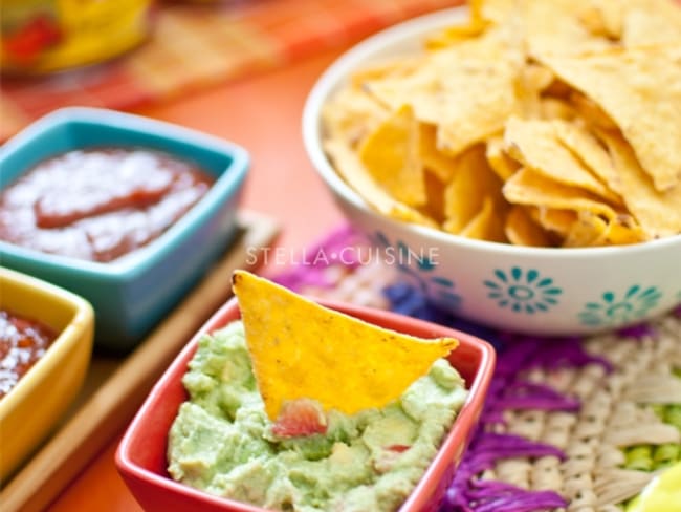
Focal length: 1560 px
Q: What is the direct line distance between the spot at (112, 339) and the tortilla chip @ (325, 350)? (Unit: centimeters) Tell me briefly.
A: About 10.1 cm.
Q: How much distance separates the camera from the tortilla chip @ (325, 350)? (Unit: centimeters) Answer in a sentence.
A: The depth is 41.3 cm.
Q: What's the spatial distance between the spot at (407, 234) and the spot at (115, 234)? (Unit: centimeters) Tell me briefly.
A: Around 9.5 cm, point to point.
